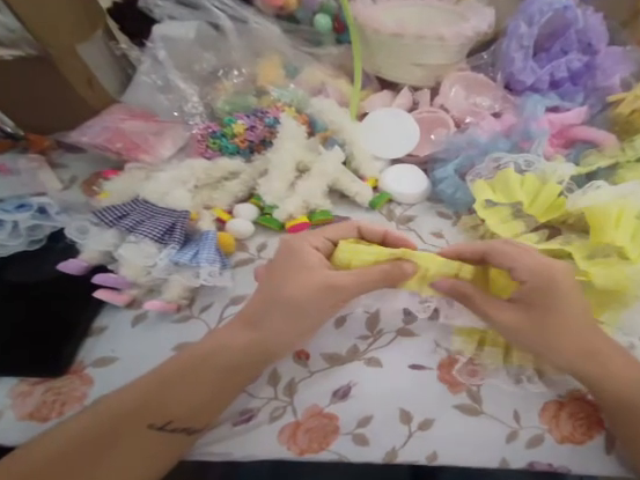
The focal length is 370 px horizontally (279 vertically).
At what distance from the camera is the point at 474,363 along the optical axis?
23.9cm

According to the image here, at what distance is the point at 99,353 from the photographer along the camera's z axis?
0.955 ft

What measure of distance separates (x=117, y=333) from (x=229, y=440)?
0.13 meters

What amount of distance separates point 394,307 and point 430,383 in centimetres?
8.3

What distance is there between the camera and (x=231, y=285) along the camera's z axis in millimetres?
296

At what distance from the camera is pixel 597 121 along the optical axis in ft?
1.10

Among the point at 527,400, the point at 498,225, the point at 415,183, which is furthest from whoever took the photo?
the point at 415,183

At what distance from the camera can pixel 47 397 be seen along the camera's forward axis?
276mm

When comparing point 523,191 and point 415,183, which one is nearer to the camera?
point 523,191

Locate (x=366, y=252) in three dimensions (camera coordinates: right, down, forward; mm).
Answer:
(28, 10, 222)

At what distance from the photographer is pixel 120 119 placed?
15.71 inches

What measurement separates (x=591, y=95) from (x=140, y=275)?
444 millimetres

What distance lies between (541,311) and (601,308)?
142 millimetres

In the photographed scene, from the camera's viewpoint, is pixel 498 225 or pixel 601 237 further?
pixel 498 225

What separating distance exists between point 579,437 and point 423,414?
0.12 meters

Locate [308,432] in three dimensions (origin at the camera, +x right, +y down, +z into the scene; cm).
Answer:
(-1.0, 17.1, 23.0)

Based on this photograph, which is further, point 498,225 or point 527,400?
point 498,225

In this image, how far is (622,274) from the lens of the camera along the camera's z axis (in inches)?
9.07

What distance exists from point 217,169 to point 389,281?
0.22 meters

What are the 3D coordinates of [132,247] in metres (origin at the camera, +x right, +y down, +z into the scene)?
(-0.126, 0.011, 0.301)

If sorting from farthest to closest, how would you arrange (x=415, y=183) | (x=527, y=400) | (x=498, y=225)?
(x=415, y=183) > (x=498, y=225) > (x=527, y=400)

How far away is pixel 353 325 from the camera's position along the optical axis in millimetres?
277

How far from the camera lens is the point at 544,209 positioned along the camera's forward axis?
0.29 metres
